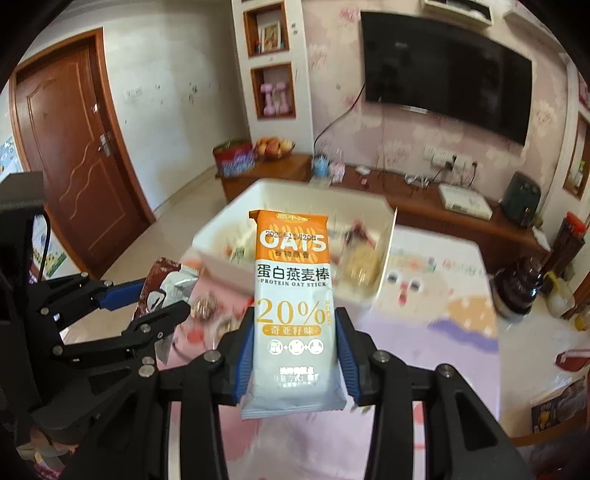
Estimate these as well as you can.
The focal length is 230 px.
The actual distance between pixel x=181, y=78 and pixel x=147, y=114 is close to 57.9 cm.
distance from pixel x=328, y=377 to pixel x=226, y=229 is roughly 39.2 cm
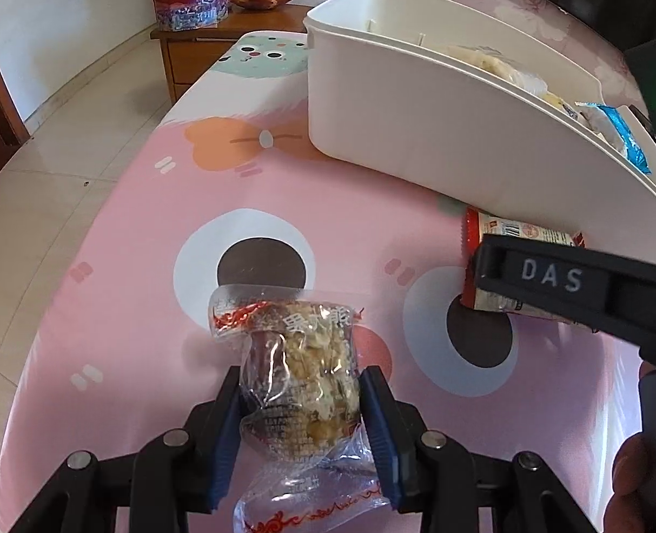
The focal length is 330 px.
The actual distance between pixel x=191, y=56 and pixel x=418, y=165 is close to 103.3 cm.
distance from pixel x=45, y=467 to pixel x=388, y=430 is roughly 14.6 cm
